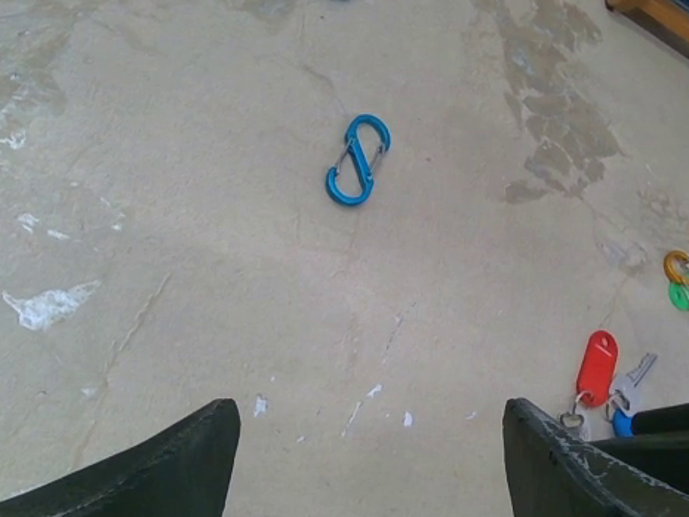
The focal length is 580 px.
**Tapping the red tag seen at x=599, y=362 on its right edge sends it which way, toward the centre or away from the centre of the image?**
toward the centre

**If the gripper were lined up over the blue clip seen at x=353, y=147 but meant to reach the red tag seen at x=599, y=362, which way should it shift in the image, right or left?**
right

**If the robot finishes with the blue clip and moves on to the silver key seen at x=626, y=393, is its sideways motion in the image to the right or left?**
right

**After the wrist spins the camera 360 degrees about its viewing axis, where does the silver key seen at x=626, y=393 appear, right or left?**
right

